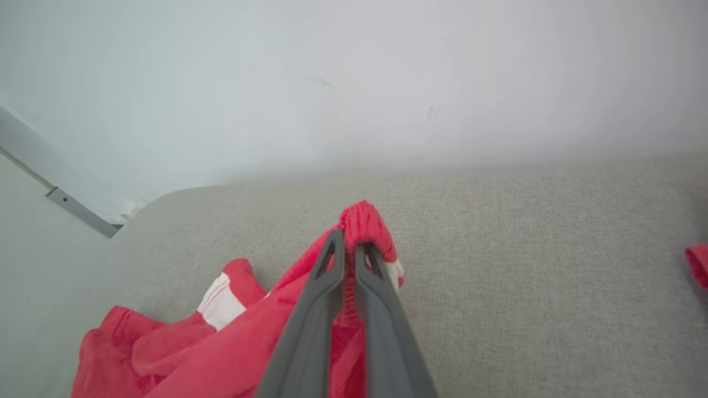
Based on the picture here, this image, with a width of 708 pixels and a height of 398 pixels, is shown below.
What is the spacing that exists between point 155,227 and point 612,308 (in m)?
0.572

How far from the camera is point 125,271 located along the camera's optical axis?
38.0 cm

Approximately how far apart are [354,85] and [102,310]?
46.4 cm

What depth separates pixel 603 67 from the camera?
322 mm

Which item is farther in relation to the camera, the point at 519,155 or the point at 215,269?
the point at 519,155

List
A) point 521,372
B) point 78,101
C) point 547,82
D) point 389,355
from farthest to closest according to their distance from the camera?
point 78,101
point 547,82
point 521,372
point 389,355

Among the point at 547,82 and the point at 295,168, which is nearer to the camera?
the point at 547,82

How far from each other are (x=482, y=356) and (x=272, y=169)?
1.859ft

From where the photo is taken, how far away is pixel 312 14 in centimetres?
37.0

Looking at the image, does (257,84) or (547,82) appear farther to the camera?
(257,84)

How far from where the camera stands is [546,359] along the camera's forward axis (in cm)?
16.3

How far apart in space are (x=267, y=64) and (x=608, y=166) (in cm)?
47.2

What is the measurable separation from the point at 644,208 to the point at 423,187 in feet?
0.621

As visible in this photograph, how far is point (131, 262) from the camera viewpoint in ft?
1.282

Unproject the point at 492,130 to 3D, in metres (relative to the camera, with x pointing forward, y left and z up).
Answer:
(0.423, -0.218, 0.107)

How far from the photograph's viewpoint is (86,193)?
962mm

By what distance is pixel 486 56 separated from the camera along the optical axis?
35.2cm

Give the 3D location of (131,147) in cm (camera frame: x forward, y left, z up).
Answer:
(73.2, 60.8, 14.1)

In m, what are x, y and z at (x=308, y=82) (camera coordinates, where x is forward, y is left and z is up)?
(0.447, 0.074, 0.193)

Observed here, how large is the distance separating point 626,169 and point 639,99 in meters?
0.171

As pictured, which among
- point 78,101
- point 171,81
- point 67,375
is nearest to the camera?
point 67,375

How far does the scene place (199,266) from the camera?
1.073ft

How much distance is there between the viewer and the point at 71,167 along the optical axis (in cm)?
91.6
